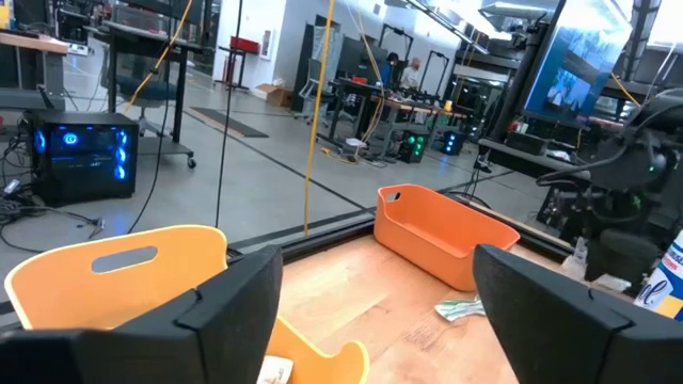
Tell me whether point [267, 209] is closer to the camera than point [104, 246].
Nope.

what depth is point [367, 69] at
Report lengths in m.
Approx. 4.09 metres.

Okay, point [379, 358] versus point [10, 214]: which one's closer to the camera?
Point [379, 358].

